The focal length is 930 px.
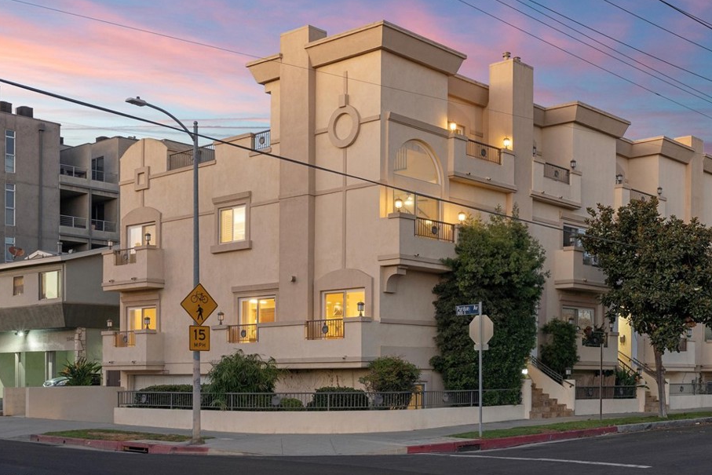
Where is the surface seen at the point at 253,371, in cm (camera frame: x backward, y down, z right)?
(-2944, 424, -325)

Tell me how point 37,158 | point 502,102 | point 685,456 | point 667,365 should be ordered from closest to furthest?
point 685,456
point 502,102
point 667,365
point 37,158

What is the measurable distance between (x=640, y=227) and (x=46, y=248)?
44127 mm

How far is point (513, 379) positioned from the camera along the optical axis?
32496 mm

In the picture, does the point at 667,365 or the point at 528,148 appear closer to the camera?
the point at 528,148

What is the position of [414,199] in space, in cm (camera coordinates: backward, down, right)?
(-3243, -132, 206)

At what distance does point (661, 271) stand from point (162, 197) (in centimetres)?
2042

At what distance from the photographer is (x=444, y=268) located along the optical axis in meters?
31.9

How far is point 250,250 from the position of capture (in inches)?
1396

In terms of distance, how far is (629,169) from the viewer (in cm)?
4538

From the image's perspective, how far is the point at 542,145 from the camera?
39.9m

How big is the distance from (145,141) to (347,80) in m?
12.3

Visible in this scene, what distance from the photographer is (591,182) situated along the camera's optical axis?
133 feet

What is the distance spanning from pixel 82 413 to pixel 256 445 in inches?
537

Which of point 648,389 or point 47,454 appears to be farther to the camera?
point 648,389

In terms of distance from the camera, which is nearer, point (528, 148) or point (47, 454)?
point (47, 454)

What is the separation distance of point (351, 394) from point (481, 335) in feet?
15.8

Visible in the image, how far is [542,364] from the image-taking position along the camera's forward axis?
35.4 metres

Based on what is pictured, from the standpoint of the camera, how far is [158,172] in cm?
3993

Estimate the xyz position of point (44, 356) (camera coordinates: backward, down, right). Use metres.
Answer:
(-50.75, 6.43, -16.91)

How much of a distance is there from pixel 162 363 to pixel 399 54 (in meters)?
16.0

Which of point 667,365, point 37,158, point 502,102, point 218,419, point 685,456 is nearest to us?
point 685,456

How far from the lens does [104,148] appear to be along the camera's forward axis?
71741mm
